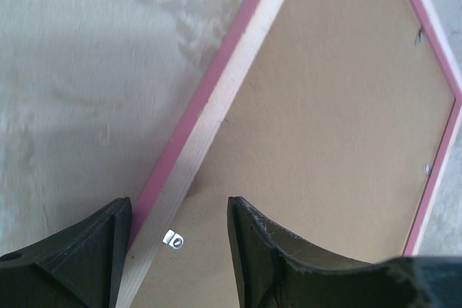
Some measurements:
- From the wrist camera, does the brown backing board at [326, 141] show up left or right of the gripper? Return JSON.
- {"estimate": "right"}
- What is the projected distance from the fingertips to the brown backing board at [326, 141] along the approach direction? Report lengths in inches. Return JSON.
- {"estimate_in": 3.2}
